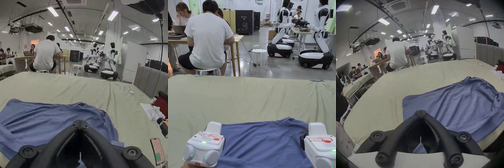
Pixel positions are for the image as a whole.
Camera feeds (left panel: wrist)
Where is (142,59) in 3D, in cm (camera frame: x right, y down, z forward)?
(252.1, -108.9, 251.6)

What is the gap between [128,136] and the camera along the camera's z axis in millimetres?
261

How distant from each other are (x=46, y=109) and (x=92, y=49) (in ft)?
12.021

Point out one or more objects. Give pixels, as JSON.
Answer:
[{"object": "phone", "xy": [157, 150]}, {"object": "red bag", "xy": [166, 108]}]

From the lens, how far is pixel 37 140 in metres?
0.193

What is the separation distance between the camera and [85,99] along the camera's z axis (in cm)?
53.5

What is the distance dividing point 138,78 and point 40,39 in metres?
7.817

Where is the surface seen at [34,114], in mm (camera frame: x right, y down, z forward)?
(-256, 153, 311)

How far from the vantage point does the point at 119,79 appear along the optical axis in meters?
3.250

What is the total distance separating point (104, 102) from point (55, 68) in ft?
5.350

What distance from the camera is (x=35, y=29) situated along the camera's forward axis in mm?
4473

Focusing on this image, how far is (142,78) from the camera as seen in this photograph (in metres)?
0.886

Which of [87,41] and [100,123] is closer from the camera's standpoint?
[100,123]

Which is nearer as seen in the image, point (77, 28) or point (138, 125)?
point (138, 125)

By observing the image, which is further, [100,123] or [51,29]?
[51,29]

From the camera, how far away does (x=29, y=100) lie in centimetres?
42.3

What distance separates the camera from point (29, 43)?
18.190 ft

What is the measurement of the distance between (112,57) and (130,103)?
2.533 meters
